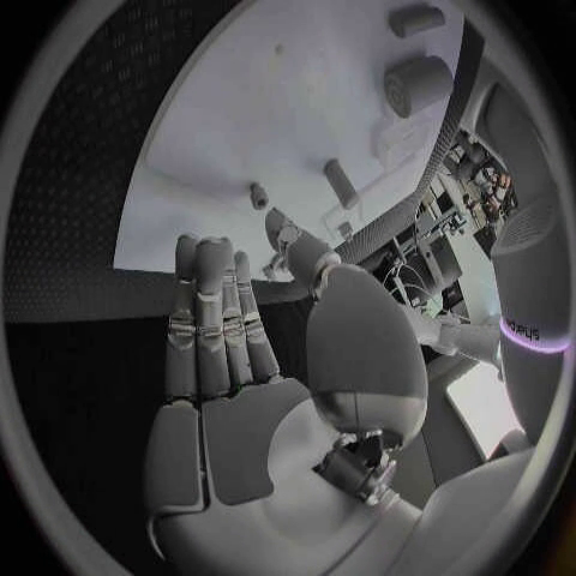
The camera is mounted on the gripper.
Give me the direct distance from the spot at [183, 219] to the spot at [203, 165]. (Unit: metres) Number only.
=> 0.048
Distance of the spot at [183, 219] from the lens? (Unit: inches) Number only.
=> 4.8
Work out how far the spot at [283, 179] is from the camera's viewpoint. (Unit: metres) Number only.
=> 0.141
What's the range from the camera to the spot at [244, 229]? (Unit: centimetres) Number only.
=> 17.9
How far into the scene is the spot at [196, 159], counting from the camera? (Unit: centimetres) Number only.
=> 8.8
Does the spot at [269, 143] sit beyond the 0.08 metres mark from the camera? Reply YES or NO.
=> YES
